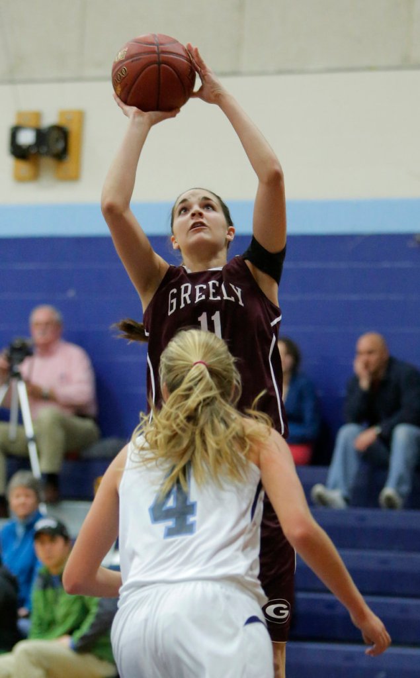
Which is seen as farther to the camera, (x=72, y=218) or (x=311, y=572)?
(x=72, y=218)

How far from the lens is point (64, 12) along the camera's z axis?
1850 cm

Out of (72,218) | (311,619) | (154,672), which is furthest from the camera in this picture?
(72,218)

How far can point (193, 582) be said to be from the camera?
16.6 feet

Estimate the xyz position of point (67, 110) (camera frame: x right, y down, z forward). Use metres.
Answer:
(-1.28, -2.04, 18.34)

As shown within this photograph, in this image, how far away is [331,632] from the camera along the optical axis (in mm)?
12492

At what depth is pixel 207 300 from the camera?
6957 mm

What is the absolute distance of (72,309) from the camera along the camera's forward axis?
60.2 feet

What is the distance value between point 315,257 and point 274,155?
10.4m

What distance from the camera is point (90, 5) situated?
18391 mm

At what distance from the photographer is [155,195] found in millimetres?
17781

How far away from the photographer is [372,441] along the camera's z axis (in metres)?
14.8

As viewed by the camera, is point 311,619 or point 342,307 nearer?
point 311,619

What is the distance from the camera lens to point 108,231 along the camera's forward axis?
1787 centimetres

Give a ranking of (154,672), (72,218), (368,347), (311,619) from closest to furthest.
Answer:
(154,672)
(311,619)
(368,347)
(72,218)

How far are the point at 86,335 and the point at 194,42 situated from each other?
2.75 m

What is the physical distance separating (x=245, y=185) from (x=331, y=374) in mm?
1766

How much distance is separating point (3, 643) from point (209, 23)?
757 centimetres

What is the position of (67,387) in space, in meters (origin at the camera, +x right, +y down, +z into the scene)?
(-1.19, 0.40, 17.17)

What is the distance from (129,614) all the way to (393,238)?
11.9 m

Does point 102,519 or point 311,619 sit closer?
point 102,519

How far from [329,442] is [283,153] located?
245 centimetres

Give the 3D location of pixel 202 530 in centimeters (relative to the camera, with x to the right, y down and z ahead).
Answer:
(-2, 49, 520)
